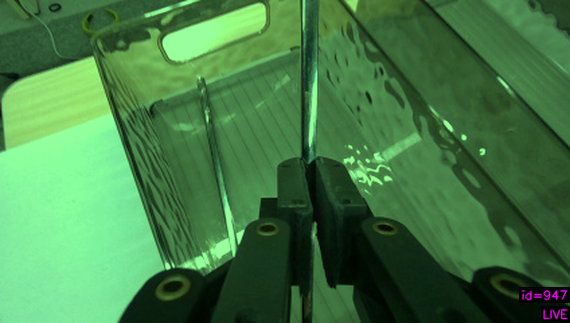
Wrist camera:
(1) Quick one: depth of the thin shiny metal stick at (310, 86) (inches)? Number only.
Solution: 3.6
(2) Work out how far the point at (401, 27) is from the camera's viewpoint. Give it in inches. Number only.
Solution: 8.7
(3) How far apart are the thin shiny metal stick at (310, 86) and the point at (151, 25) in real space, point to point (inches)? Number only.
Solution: 6.0
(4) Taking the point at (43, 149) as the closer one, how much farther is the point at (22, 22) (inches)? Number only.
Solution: 40.8
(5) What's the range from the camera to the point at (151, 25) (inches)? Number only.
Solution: 7.5
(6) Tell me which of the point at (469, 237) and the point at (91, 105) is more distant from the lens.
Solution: point at (91, 105)
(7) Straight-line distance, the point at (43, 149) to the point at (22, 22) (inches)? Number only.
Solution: 60.2
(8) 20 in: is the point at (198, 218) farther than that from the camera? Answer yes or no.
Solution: No.
